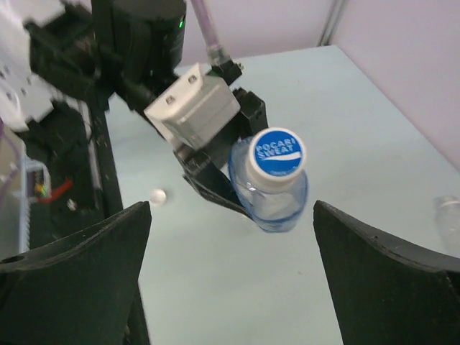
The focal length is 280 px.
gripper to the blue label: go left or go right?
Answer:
From what I can see, right.
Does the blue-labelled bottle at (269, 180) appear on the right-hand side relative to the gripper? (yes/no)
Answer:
yes
